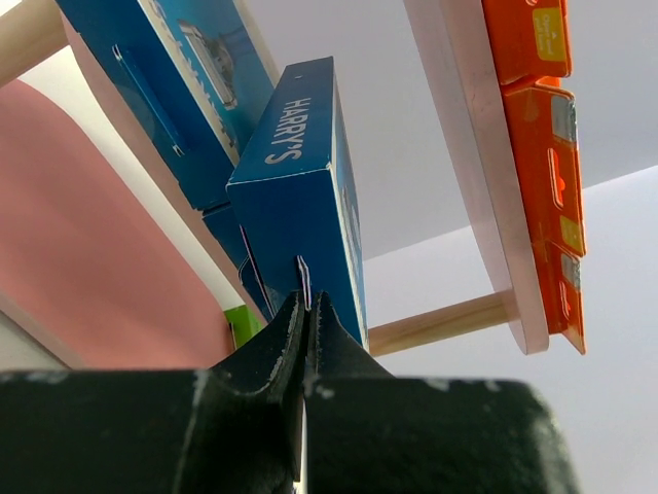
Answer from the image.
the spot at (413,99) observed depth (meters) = 0.59
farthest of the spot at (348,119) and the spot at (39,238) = spot at (348,119)
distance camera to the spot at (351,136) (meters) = 0.64
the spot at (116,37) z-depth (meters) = 0.18
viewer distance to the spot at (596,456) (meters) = 0.62
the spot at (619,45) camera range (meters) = 0.58
